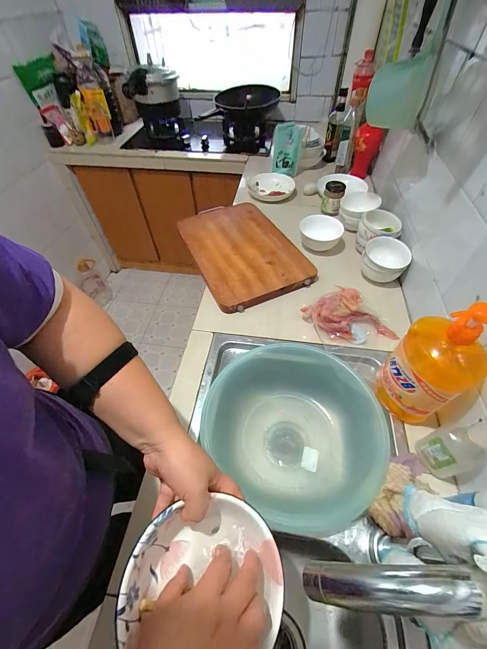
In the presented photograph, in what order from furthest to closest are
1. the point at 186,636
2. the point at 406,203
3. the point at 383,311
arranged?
the point at 406,203
the point at 383,311
the point at 186,636

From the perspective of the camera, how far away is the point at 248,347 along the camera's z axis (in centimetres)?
63.9

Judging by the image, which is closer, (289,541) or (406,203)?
(289,541)

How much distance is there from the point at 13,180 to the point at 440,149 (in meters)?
1.728

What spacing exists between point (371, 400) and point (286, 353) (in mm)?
195

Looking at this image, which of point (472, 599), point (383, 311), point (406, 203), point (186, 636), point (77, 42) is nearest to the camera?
point (472, 599)

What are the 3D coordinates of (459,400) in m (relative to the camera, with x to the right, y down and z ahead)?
(0.362, 0.127, 0.463)

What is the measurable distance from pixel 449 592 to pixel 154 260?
1836mm

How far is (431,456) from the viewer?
0.447 metres

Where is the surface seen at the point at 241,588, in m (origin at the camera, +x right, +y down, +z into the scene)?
(-0.002, 0.265, 0.277)

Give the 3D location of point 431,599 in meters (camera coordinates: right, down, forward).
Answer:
(0.108, 0.158, 0.158)

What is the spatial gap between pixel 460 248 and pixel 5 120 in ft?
5.756

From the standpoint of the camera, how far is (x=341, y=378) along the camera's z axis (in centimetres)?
59.0

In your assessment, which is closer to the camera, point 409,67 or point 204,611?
point 204,611

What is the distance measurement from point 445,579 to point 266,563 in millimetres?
217

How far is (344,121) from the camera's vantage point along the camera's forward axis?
1.057 meters

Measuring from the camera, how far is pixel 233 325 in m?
0.670

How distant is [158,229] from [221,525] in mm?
1561

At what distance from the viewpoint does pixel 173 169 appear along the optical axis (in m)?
1.281

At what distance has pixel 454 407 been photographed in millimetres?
466

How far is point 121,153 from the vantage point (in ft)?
4.102

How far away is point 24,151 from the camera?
1267mm

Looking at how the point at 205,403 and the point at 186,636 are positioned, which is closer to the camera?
the point at 186,636
